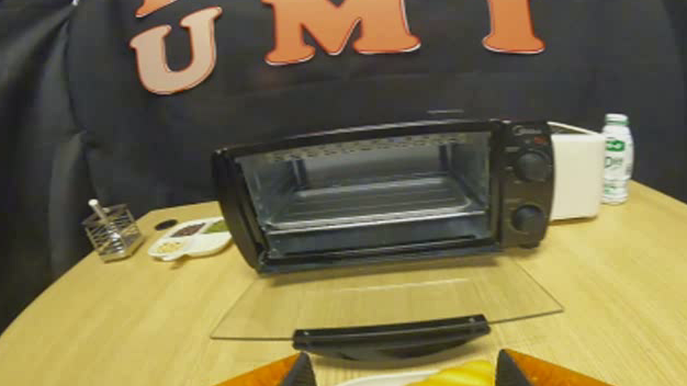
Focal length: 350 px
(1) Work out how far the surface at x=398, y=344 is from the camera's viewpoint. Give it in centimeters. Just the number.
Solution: 24.6
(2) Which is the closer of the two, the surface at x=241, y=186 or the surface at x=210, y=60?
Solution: surface at x=241, y=186
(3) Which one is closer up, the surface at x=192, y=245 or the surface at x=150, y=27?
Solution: surface at x=192, y=245
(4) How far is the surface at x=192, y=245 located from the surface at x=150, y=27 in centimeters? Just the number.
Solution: 83.5
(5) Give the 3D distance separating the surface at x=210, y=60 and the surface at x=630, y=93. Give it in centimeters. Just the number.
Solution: 122.7
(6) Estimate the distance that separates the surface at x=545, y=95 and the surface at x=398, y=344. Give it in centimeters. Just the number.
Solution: 89.7
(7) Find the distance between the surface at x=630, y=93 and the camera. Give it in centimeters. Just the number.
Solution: 74.8
